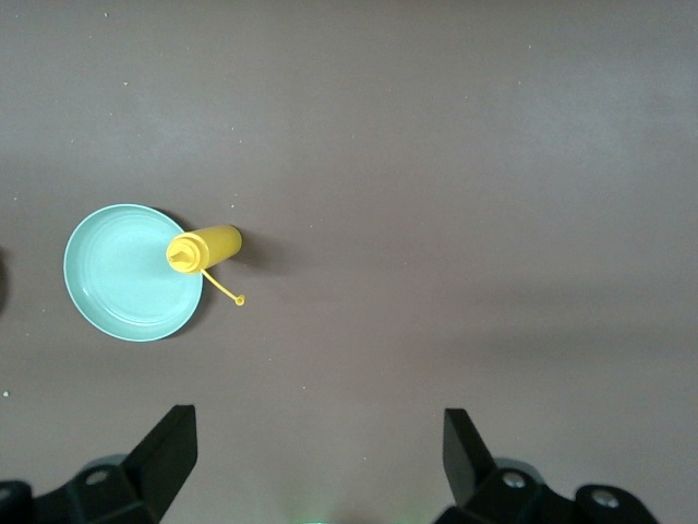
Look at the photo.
1. Which lies at a shorter distance from the camera: pixel x=146, y=468 or pixel x=513, y=460?
pixel x=146, y=468
2. I'm checking: pixel x=365, y=51 further than 1000 millimetres from the camera?
nope
3. For this image, determine the depth of pixel x=132, y=469. Give it in millimetres. A rough figure will do. Say it as you would aloud.
one hundred thirteen millimetres
